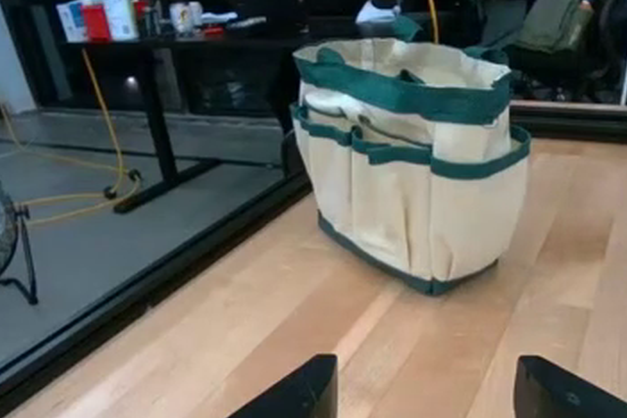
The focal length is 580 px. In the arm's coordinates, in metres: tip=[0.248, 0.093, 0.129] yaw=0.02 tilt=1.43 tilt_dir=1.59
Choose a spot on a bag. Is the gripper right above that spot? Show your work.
Bag: pixel (415, 154)
Spot straight below the gripper: below the picture
Offset right in the picture ~ 0.015 m
Offset up in the picture ~ 0.263 m
Picture right, in the arm's axes = (cos(yaw), sin(yaw)) = (cos(0.02), sin(0.02)) = (1.000, 0.020)
Picture up, in the arm's axes = (-sin(yaw), cos(yaw)) = (-0.020, 1.000)
Move = offset right * picture right + offset up * picture up = 0.015 * (1.000, 0.020) + 0.263 * (-0.020, 1.000) = (0.010, 0.263) m
Target = tip + move = (0.248, 0.093) + (0.010, 0.263) = (0.258, 0.356) m
Distance to move = sqrt(0.010**2 + 0.263**2) = 0.263 m
Lined up (within 0.02 m)? 0.263 >= 0.02, so no
